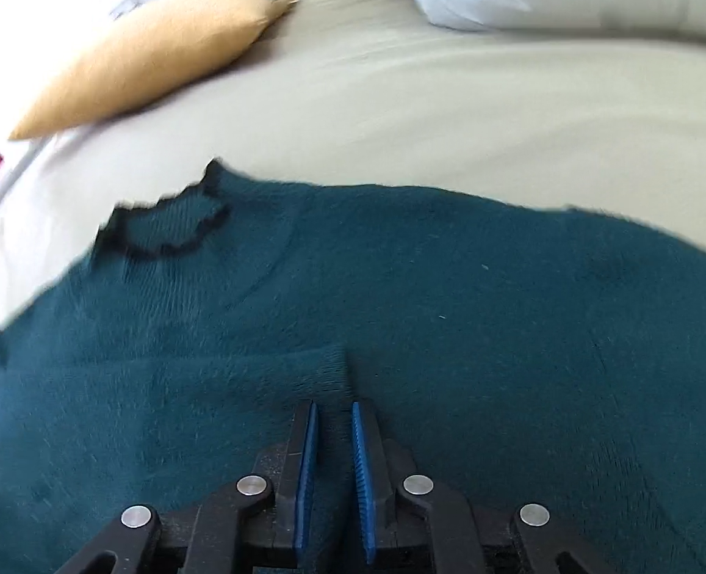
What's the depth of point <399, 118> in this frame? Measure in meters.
About 0.191 m
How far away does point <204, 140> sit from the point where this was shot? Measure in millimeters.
About 245 mm
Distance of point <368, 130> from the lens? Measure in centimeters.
About 19.2 cm
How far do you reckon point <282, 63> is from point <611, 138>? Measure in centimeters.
About 28.3 cm
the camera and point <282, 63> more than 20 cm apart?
Yes
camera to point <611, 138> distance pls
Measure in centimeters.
About 14.6 cm
